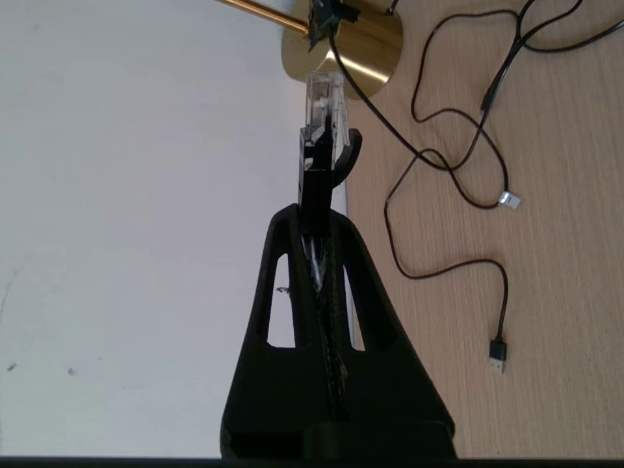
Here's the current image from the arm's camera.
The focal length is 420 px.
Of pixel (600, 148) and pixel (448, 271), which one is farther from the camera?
Pixel (448, 271)
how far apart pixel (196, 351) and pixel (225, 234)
12.8 cm
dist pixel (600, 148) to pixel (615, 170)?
2.3 cm
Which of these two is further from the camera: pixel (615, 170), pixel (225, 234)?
Pixel (225, 234)
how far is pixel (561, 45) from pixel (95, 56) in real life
44.1 cm
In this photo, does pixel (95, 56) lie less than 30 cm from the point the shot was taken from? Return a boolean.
False
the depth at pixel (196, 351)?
42.1 cm
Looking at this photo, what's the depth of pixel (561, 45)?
40.3 cm
